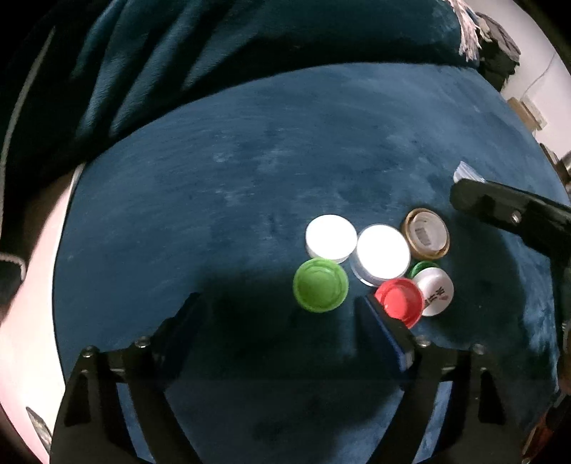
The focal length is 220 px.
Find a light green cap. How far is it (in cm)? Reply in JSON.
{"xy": [321, 285], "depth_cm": 11.1}
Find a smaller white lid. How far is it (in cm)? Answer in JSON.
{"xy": [331, 238], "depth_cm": 12.2}
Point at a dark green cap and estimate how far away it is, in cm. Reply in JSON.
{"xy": [421, 267], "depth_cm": 11.7}
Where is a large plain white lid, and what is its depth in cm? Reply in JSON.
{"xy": [382, 256], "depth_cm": 11.7}
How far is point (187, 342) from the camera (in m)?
0.08
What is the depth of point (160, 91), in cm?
17.2
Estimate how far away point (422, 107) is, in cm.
20.1
